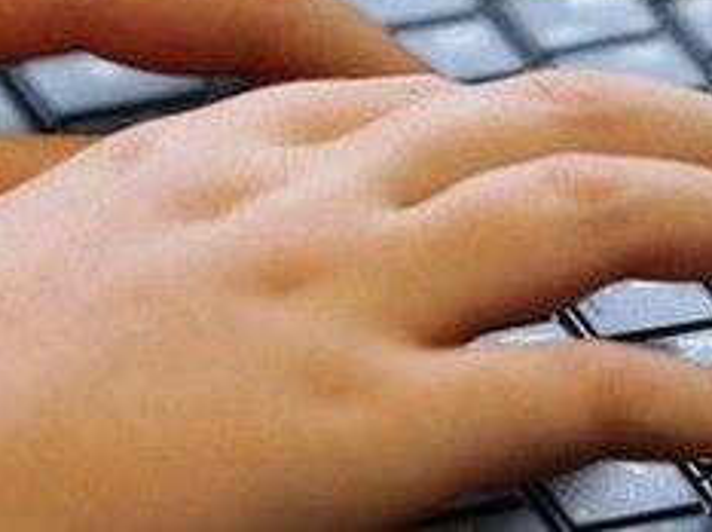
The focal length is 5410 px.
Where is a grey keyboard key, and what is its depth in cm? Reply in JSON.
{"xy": [99, 87], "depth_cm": 69.6}
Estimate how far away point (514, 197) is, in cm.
61.1
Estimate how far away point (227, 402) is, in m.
0.592
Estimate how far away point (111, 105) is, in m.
0.693
